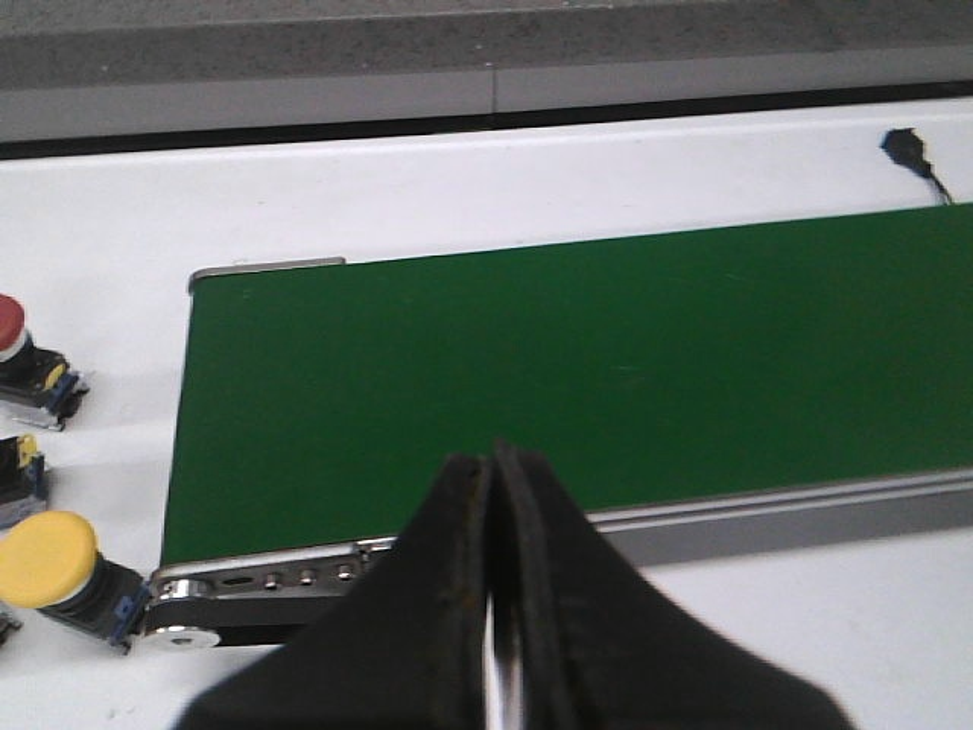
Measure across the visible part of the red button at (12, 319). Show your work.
Physical size ≈ 2.3 cm
Endpoints: (12, 298), (12, 345)
Apparent size = 345 − 298 = 47 px
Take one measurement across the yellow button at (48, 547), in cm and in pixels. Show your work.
Physical size ≈ 3.6 cm
Endpoints: (48, 511), (48, 604)
Apparent size = 604 − 511 = 93 px
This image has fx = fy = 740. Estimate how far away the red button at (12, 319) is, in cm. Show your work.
Distance from the camera = focal length × physical size ÷ apparent size = 740 × 2.3 ÷ 47 = 36.2 cm
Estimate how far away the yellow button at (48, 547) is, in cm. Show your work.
Distance from the camera = focal length × physical size ÷ apparent size = 740 × 3.6 ÷ 93 = 28.6 cm
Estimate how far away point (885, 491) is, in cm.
32.5
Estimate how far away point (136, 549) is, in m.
0.36
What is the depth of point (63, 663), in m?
0.33
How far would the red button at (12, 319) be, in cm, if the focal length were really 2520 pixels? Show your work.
Distance from the camera = focal length × physical size ÷ apparent size = 2520 × 2.3 ÷ 47 = 123.3 cm
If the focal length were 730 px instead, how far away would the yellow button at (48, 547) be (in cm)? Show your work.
Distance from the camera = focal length × physical size ÷ apparent size = 730 × 3.6 ÷ 93 = 28.3 cm
